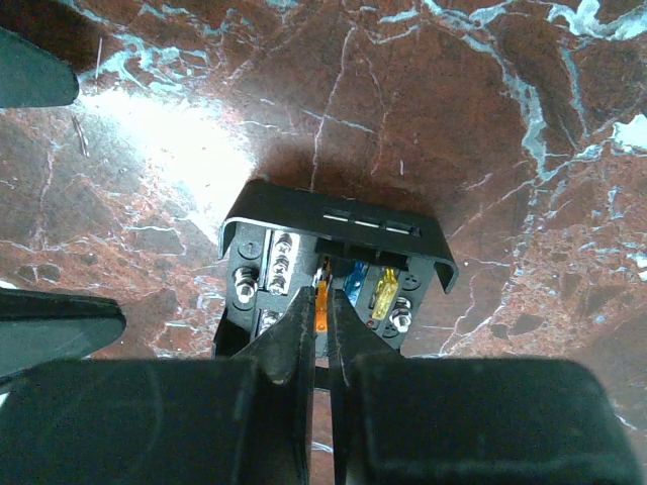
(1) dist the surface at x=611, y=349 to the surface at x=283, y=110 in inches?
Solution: 8.0
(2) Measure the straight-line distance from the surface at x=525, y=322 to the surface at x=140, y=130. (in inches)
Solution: 7.8
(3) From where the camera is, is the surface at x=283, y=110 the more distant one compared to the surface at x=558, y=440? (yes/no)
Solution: yes
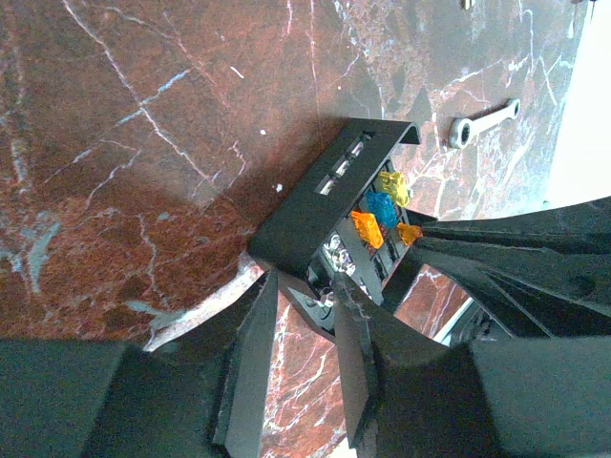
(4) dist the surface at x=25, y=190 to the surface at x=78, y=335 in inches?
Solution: 1.8
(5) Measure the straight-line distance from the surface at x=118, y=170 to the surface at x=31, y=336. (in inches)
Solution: 2.0
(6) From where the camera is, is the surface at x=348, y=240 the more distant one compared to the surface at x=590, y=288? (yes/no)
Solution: yes
